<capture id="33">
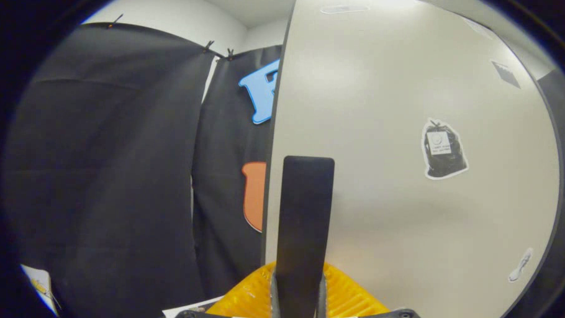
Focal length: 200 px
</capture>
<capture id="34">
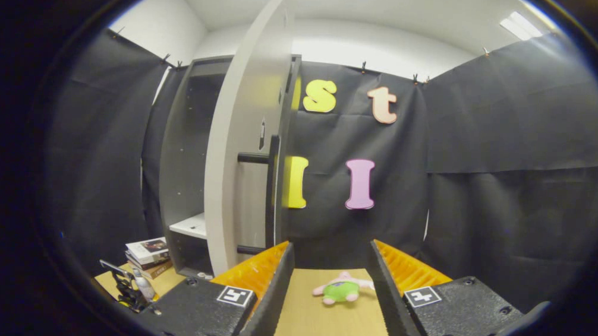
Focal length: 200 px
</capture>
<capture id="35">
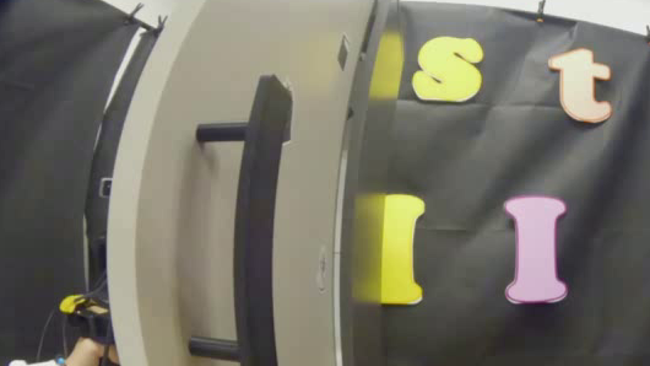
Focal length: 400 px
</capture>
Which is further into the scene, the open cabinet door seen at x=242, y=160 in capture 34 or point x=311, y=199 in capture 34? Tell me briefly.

Looks like point x=311, y=199 in capture 34.

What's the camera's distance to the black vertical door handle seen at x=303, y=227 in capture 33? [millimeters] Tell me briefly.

Somewhere near 112mm.

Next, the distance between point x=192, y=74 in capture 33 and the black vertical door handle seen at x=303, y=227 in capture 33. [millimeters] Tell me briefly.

My estimate is 1071mm.

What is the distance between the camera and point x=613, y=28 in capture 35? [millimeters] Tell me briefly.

Approximately 947mm.

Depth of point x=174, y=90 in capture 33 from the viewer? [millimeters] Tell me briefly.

801mm.

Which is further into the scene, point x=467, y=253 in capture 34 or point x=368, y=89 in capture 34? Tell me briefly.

Looks like point x=368, y=89 in capture 34.

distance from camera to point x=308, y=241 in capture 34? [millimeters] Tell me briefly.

Close to 1022mm.

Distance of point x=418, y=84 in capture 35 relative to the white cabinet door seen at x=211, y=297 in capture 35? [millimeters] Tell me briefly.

The distance is about 1042mm.

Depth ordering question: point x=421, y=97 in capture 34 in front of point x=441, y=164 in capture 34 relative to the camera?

no

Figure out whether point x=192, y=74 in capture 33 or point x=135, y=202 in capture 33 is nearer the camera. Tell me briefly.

Point x=135, y=202 in capture 33.

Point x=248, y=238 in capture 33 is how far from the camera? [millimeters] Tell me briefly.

Close to 707mm.

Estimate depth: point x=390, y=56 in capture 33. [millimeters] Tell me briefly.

157mm or so.

